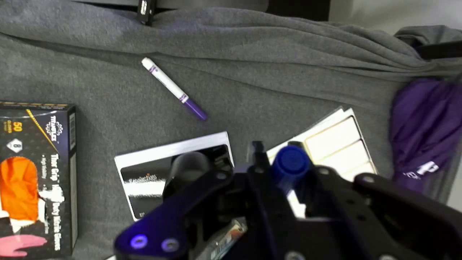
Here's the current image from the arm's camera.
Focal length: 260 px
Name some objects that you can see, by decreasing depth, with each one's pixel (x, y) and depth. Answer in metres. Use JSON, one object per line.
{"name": "black and white package", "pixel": [144, 174], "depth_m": 0.454}
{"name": "purple fabric bag", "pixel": [426, 129], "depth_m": 0.438}
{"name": "purple marker", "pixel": [147, 63], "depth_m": 0.417}

